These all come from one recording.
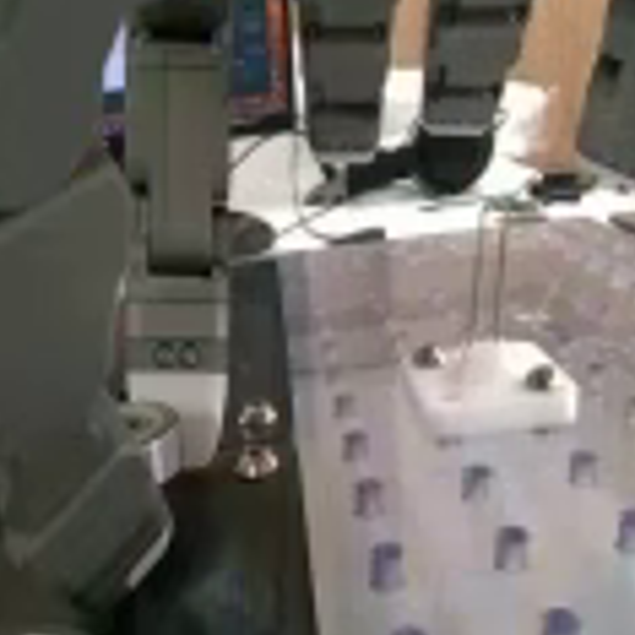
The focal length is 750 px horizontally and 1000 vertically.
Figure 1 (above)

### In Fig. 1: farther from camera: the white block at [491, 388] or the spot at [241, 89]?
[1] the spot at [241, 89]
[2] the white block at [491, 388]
[1] the spot at [241, 89]

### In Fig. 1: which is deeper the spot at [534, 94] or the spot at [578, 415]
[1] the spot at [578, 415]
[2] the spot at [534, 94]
[2] the spot at [534, 94]

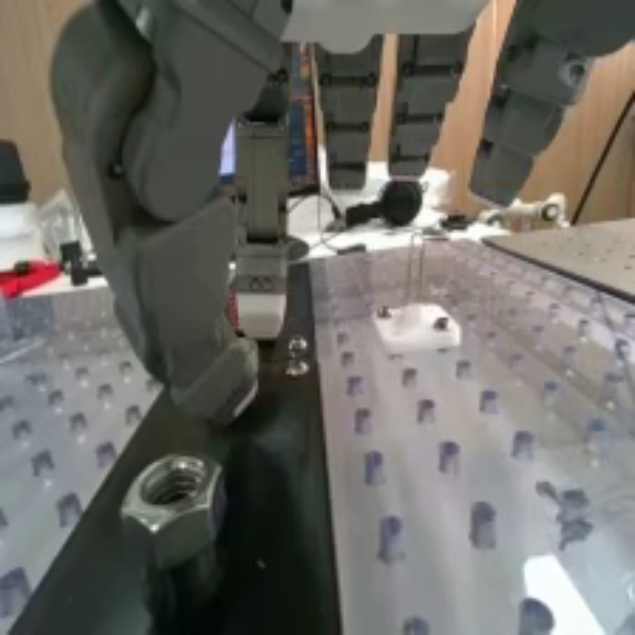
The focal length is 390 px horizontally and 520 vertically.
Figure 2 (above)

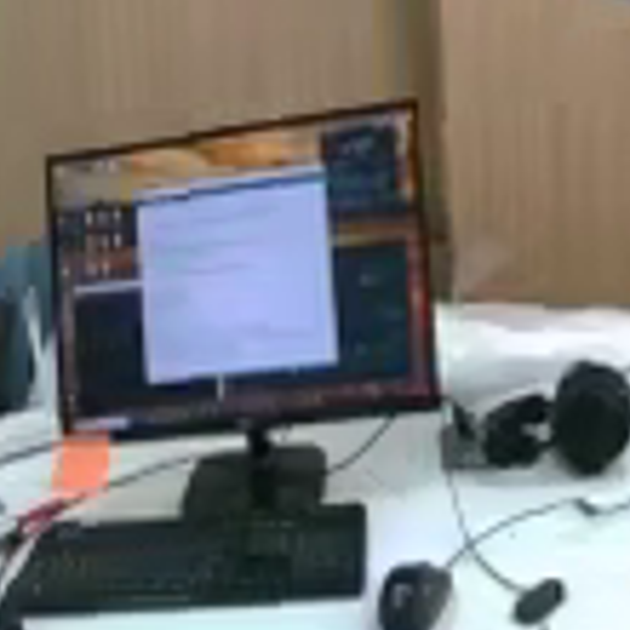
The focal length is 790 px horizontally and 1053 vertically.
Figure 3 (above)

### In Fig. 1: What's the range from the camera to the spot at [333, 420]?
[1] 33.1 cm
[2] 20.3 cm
[2] 20.3 cm

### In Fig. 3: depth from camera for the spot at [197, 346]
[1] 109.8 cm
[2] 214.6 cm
[1] 109.8 cm

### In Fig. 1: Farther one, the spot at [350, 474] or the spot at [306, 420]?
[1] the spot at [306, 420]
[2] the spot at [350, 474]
[1] the spot at [306, 420]

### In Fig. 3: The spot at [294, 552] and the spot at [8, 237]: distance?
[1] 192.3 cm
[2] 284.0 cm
[1] 192.3 cm

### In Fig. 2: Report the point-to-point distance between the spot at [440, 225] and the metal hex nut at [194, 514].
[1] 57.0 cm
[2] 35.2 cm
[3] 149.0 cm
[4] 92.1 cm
[4] 92.1 cm

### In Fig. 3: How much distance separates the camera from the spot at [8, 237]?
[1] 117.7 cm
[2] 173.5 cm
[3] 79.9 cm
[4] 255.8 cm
[4] 255.8 cm

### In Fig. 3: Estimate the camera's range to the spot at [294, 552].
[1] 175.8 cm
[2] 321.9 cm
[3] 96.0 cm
[3] 96.0 cm

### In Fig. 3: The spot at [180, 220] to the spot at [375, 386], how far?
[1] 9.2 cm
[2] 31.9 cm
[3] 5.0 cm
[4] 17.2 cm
[2] 31.9 cm

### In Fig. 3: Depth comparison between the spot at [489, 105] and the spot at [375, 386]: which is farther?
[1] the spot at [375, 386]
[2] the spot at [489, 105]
[2] the spot at [489, 105]

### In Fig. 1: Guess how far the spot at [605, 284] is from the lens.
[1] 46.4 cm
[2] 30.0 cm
[2] 30.0 cm

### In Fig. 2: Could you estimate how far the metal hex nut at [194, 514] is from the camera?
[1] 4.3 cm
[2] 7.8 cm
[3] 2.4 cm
[2] 7.8 cm

